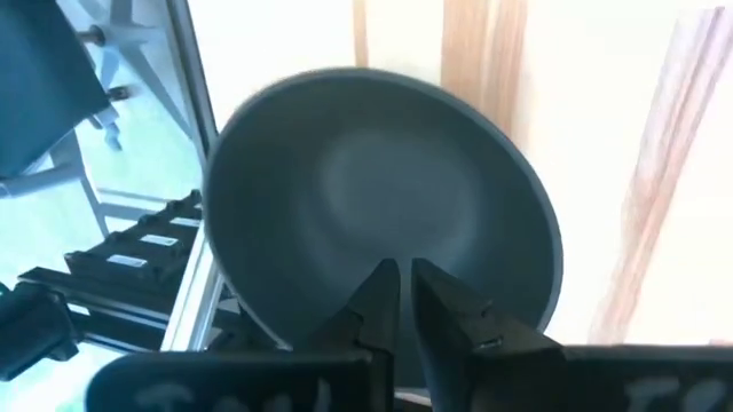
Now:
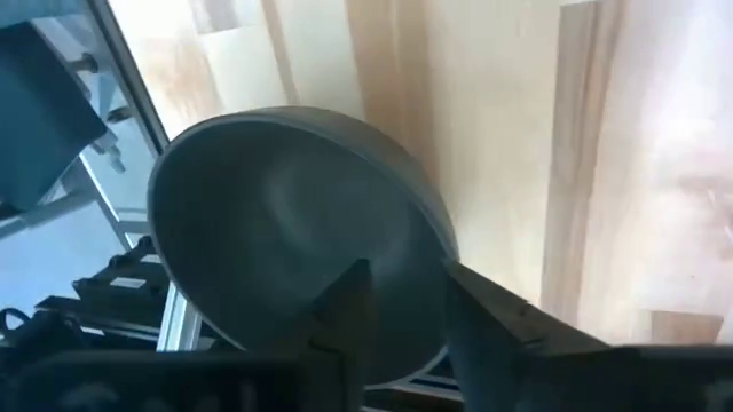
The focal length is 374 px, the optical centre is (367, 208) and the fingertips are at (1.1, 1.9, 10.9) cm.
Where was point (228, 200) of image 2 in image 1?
[283, 176]
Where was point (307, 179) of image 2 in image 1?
[369, 161]
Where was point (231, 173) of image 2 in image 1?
[295, 146]
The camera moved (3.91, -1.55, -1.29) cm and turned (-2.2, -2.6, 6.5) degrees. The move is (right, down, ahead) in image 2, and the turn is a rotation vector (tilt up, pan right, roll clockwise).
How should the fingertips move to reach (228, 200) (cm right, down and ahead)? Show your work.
Match in image 1: (283, 176)
Lens distortion: small
Without the rotation = (283, 176) rotated by (2.2, 2.6, -6.5) degrees = (297, 171)
Parallax in x = 297 - 228 = 69 px
Pixels from centre = 297 - 367 = -70 px
Depth = (focal length * move right - pixels from centre * move ahead) / parallax = (374 * 3.91 - (-70) * (-1.29)) / 69 = (1462.34 - 90.3) / 69 = 1372.04 / 69 = 19.9 cm
Right of the camera = (x - centre x) * depth / focal length = (228 - 367) * 19.9 / 374 = -7.4 cm
Down from the camera = (y - centre y) * depth / focal length = (200 - 208) * 19.9 / 374 = -0.4 cm
From the fingertips = (right, down, depth) - fingertips = (-7.4, -0.4, 19.9) - (1.1, 1.9, 10.9) = (-8.5, -2.3, 9.0) cm
Between the fingers? no
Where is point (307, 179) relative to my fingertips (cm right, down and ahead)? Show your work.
Match in image 1: (369, 161)
Lens distortion: small
Without the rotation = (369, 161) rotated by (2.2, 2.6, -6.5) degrees = (380, 145)
Parallax in x = 380 - 307 = 73 px
Pixels from centre = 380 - 367 = 13 px
Depth = (focal length * move right - pixels from centre * move ahead) / parallax = (374 * 3.91 - 13 * (-1.29)) / 73 = (1462.34 - (-16.77)) / 73 = 1479.11 / 73 = 20.3 cm
Right of the camera = (x - centre x) * depth / focal length = (307 - 367) * 20.3 / 374 = -3.3 cm
Down from the camera = (y - centre y) * depth / focal length = (179 - 208) * 20.3 / 374 = -1.6 cm
From the fingertips = (right, down, depth) - fingertips = (-3.3, -1.6, 20.3) - (1.1, 1.9, 10.9) = (-4.4, -3.5, 9.4) cm
Between the fingers? no
